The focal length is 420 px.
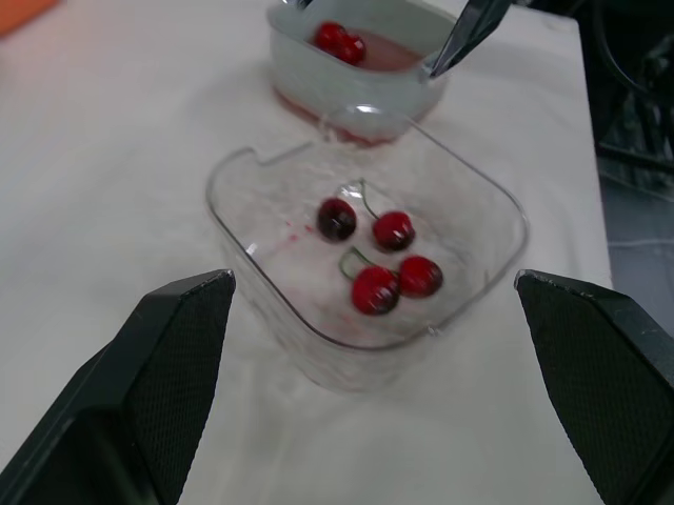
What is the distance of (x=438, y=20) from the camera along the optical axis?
41.0cm

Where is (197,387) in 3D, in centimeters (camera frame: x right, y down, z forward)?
(-2.6, 2.5, 7.6)

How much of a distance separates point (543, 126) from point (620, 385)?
0.453m

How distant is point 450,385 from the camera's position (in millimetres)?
248

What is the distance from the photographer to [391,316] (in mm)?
274

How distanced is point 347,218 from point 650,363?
25.0cm

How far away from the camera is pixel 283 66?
0.367 m

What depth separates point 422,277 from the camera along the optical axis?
27.8cm

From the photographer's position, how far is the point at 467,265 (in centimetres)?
30.9

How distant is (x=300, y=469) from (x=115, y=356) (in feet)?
0.584

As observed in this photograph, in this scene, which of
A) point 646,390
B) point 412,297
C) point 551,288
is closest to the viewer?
point 646,390

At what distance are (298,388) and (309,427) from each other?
0.074ft

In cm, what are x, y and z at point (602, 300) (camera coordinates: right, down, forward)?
(4.7, 0.9, 7.4)

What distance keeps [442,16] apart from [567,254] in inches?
10.19

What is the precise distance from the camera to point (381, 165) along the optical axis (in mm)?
362

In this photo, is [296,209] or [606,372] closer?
[606,372]

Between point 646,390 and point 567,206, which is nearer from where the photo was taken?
point 646,390

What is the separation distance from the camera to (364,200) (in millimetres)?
335

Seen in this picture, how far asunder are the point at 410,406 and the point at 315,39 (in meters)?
0.350

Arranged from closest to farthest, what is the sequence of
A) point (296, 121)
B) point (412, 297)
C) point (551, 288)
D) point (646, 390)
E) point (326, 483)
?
point (646, 390)
point (551, 288)
point (326, 483)
point (412, 297)
point (296, 121)

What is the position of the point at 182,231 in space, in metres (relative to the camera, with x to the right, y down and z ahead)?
(-0.112, -0.015, 0.293)

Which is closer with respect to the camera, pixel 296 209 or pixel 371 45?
pixel 296 209

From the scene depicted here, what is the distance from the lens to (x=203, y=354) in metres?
0.079
